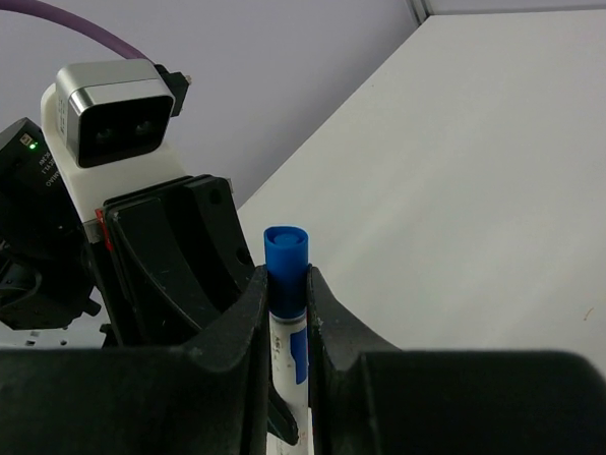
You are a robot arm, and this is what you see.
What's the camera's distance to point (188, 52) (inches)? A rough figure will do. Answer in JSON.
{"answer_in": 26}
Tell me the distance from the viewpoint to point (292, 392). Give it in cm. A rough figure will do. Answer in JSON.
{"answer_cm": 16}
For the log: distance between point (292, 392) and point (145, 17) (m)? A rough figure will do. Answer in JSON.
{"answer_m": 0.60}
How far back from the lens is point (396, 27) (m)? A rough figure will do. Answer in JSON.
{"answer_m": 0.80}
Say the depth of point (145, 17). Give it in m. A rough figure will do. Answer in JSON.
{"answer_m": 0.57}
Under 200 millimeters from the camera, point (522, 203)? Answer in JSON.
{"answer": false}
